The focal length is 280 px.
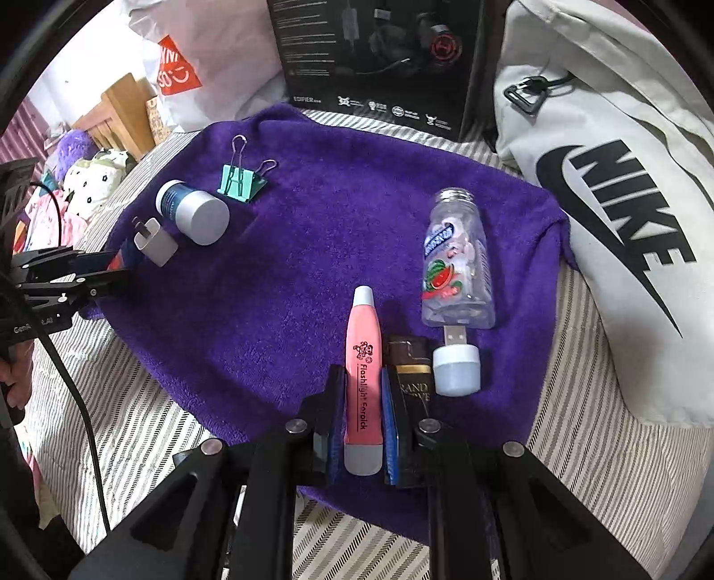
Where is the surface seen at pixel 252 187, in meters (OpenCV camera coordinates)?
(-0.087, -0.091, 0.190)

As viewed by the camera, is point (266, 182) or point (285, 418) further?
point (266, 182)

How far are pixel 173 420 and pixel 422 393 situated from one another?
0.512 ft

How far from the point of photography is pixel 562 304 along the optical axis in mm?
153

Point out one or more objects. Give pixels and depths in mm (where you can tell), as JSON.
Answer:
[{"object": "white USB lamp", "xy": [456, 366], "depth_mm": 118}, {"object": "dark chocolate bar", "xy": [408, 370], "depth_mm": 129}, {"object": "pink flashlight earpick", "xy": [363, 379], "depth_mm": 115}, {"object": "clear candy bottle", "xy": [458, 263]}]

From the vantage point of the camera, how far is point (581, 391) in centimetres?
12.8

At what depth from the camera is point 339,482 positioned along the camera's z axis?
10.4cm

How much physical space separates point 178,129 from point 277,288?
35.9 centimetres

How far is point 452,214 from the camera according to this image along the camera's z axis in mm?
138

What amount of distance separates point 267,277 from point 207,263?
0.179 feet

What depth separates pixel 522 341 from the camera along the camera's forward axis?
0.392ft

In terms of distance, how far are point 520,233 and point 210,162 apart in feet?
0.92

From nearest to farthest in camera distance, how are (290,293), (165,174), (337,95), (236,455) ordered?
(236,455) → (290,293) → (165,174) → (337,95)

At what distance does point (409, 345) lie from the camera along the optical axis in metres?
0.14

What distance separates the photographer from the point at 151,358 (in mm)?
116

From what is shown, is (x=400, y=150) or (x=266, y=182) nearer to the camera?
(x=400, y=150)

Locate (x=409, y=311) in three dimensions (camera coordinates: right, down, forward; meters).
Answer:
(0.026, 0.004, 0.152)

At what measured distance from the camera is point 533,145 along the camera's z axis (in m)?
0.15
